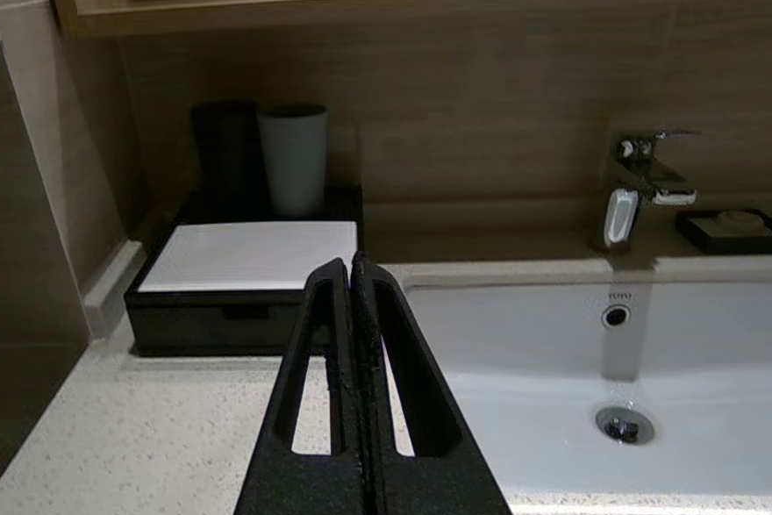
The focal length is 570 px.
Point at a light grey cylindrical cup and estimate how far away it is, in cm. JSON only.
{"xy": [291, 123], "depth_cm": 57.3}
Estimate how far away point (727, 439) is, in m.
0.58
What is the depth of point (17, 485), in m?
0.42
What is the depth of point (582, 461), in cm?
58.3
